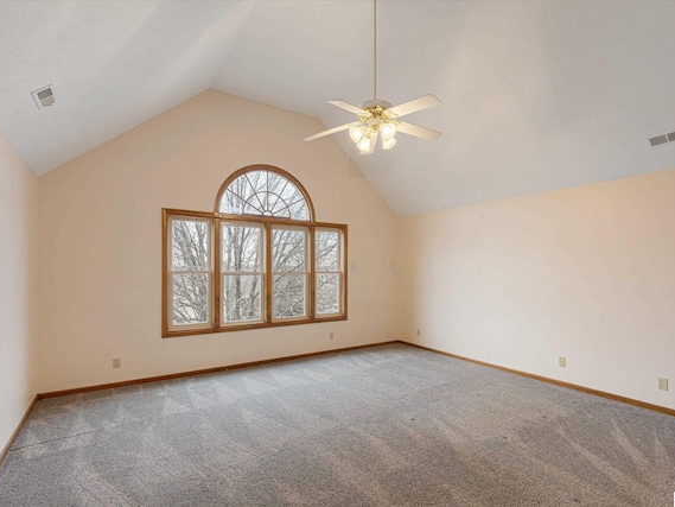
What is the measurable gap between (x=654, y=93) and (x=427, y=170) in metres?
2.73

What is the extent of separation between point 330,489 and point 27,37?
3.01 m

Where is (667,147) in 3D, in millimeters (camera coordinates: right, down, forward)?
(3032, -970, 3163)

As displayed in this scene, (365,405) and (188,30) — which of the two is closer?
(188,30)

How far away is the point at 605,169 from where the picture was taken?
12.0 feet

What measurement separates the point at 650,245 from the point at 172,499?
4.57m

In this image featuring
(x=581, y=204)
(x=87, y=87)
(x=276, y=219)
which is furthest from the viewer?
(x=276, y=219)

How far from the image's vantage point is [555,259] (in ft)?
14.0

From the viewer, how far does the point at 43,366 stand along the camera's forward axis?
3.93 metres

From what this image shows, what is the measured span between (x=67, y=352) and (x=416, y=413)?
149 inches

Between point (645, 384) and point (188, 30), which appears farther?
point (645, 384)

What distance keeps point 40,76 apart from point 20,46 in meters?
0.41

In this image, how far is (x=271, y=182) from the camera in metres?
5.41

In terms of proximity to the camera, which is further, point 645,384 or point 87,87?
point 645,384

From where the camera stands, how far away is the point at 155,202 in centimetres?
453

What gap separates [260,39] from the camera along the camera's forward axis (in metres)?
3.72

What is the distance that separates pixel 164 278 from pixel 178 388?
134 centimetres

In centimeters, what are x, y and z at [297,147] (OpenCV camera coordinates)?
(-62, -164, 557)

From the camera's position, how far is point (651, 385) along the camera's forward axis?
342 centimetres

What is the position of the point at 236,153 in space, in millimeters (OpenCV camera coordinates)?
(-1406, -1400, 5080)

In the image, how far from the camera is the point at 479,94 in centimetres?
372

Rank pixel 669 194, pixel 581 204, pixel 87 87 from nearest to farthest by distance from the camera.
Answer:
pixel 87 87
pixel 669 194
pixel 581 204

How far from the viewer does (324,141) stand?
584 centimetres
